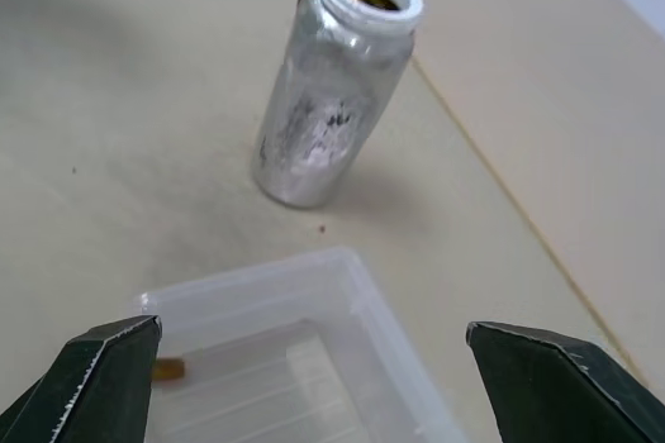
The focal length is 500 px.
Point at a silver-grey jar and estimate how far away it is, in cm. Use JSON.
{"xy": [350, 47], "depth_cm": 20.7}
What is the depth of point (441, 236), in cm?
30.9
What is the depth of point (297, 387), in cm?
22.7
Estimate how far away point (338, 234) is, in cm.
28.6
